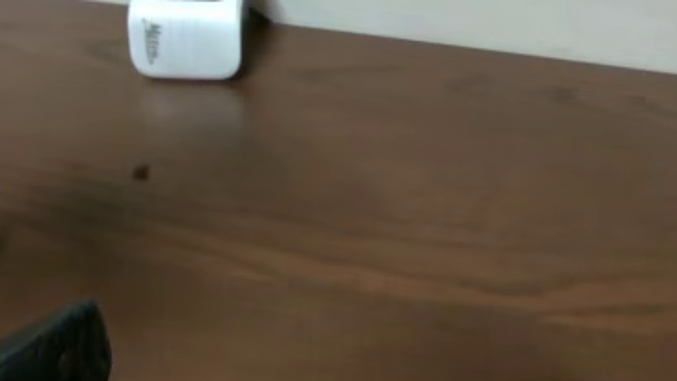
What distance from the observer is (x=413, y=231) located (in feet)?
1.192

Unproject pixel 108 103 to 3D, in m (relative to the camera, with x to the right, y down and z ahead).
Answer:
(-0.174, -0.068, 0.476)

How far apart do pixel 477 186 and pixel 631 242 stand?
4.02 inches

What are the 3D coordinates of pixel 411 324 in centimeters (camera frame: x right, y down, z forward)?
(3.8, 6.7, 30.9)

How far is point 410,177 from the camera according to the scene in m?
0.405

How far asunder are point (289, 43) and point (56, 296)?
12.72 inches

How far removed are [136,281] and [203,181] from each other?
3.44 inches

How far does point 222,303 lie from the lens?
0.320 meters

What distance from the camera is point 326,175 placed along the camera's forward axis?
15.99 inches

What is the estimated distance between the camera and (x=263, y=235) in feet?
1.180

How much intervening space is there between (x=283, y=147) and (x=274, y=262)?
0.372ft

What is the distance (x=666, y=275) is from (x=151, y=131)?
13.89 inches

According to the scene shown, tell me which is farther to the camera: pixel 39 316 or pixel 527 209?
pixel 527 209

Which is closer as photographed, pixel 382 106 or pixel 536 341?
pixel 536 341

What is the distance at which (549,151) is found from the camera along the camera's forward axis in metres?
0.432

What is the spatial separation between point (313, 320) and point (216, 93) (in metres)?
0.243

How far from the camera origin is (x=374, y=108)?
476 mm

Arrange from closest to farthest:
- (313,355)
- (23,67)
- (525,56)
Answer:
(313,355)
(23,67)
(525,56)

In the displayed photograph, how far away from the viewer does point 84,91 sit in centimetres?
48.8

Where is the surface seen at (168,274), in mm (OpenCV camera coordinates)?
(-89, 43, 336)

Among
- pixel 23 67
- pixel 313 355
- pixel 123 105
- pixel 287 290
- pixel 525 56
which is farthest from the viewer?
pixel 525 56

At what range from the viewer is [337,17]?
22.95 inches

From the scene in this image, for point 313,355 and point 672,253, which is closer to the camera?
point 313,355
